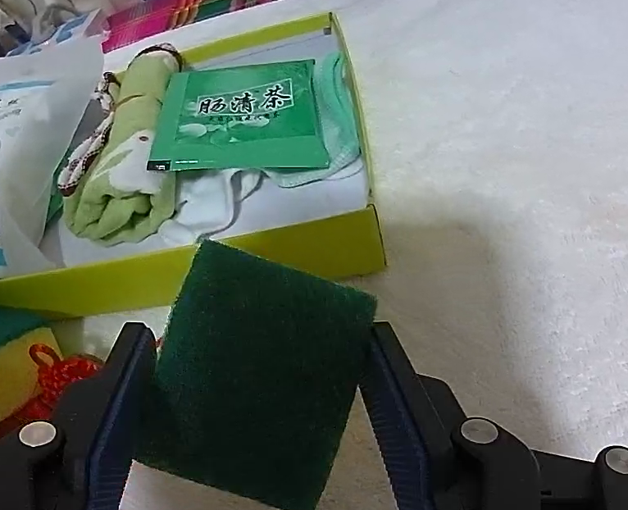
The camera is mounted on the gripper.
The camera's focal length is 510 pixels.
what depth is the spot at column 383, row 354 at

4.2 inches.

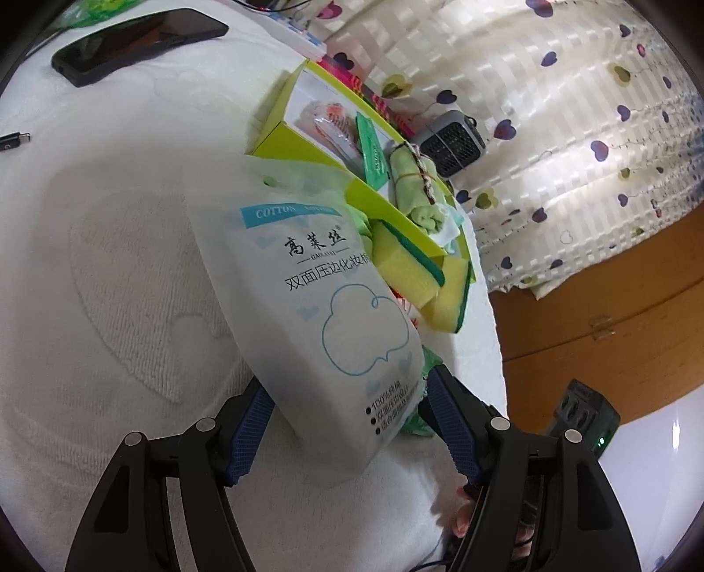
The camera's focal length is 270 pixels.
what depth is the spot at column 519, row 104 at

16.3 inches.

